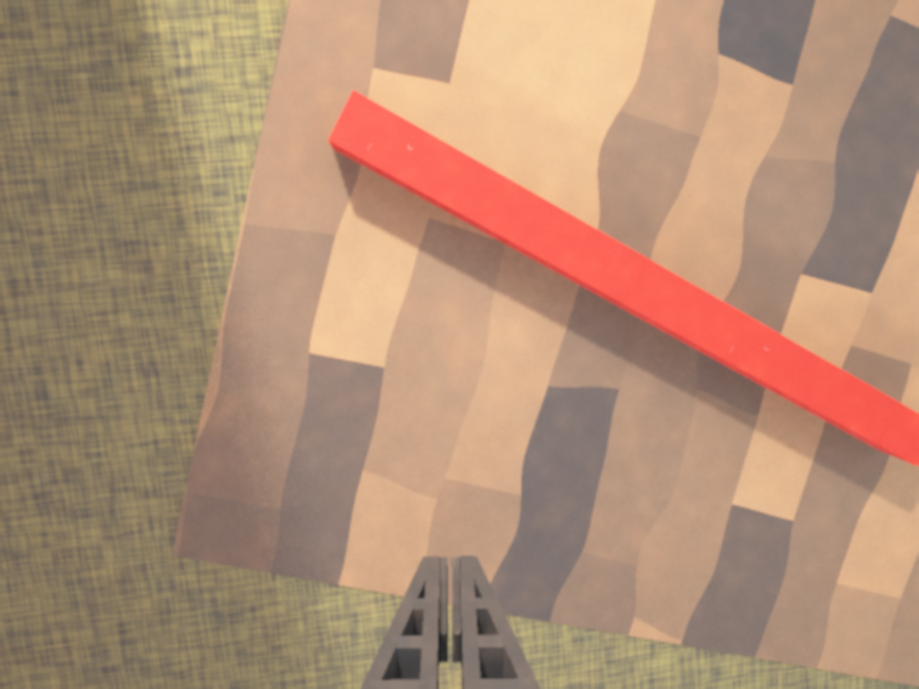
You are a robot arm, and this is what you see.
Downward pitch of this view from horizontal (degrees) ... 79°
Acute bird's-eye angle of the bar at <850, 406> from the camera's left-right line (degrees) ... 28°
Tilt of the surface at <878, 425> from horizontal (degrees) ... 0°
